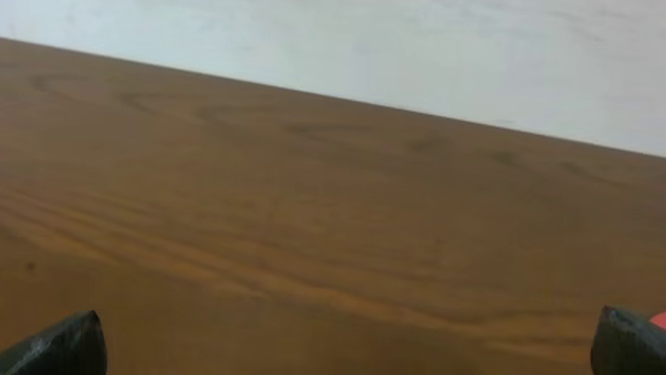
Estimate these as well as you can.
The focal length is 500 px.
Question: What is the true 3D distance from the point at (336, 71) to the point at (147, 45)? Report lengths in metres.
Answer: 0.240 m

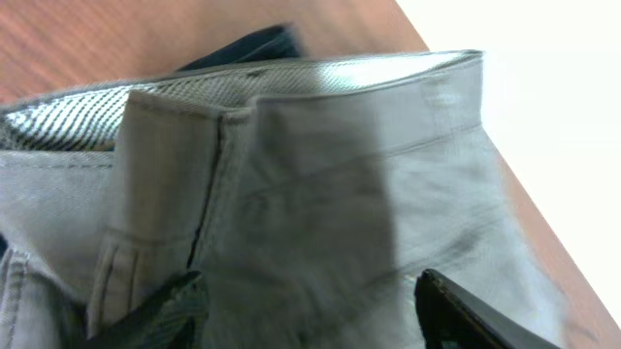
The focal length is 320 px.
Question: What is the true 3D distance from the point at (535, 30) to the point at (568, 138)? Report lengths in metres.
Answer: 0.124 m

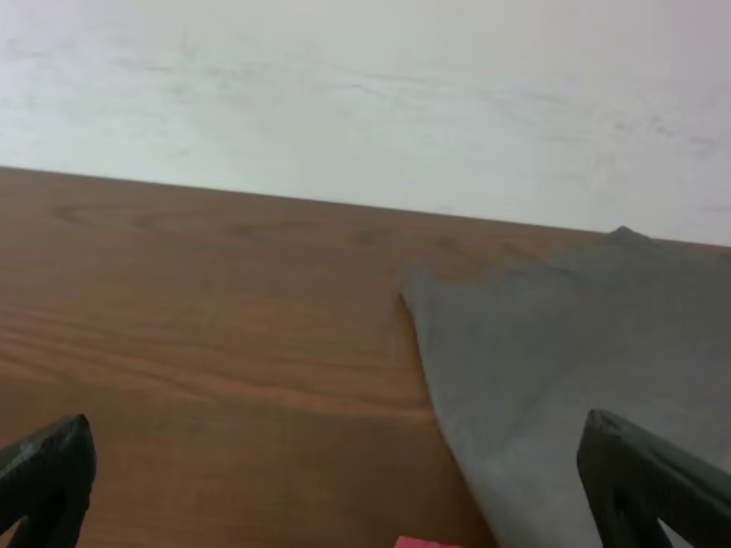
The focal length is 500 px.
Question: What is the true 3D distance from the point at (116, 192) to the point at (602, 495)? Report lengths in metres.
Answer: 0.595 m

